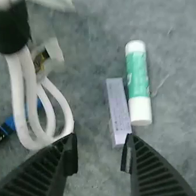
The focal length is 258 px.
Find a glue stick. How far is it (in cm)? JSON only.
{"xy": [138, 80], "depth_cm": 22.7}
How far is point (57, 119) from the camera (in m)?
0.22
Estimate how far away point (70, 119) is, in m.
0.22
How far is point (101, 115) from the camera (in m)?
0.23
